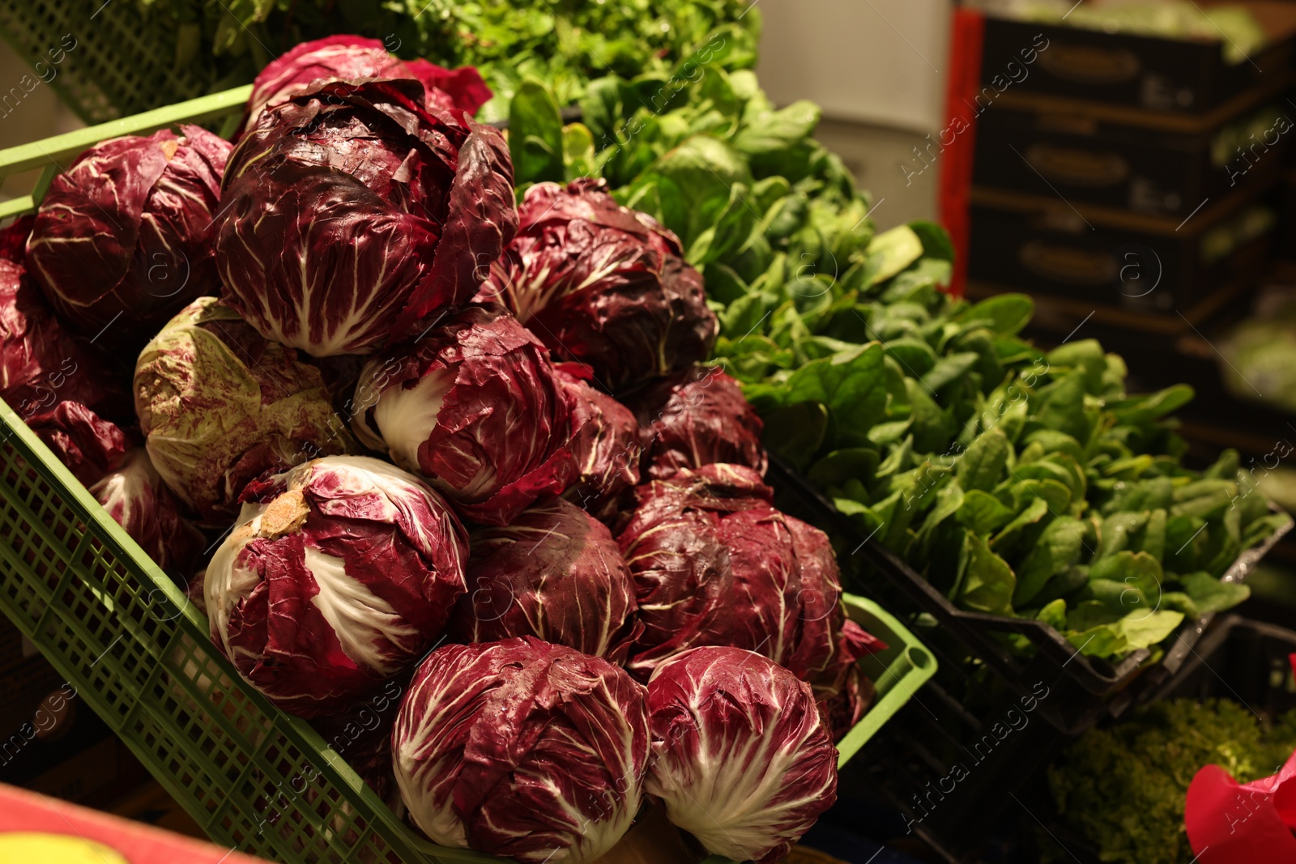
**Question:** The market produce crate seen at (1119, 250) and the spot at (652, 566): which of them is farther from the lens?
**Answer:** Of the pair the market produce crate seen at (1119, 250) and the spot at (652, 566), the one farther out is the market produce crate seen at (1119, 250).

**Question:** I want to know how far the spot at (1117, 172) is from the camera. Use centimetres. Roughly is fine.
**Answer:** In camera coordinates, the spot at (1117, 172) has a depth of 204 centimeters.

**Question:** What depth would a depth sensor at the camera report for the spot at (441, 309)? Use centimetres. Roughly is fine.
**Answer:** The spot at (441, 309) has a depth from the camera of 79 centimeters.

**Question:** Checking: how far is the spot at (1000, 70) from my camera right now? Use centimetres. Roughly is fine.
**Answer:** In this image, the depth of the spot at (1000, 70) is roughly 202 centimeters.

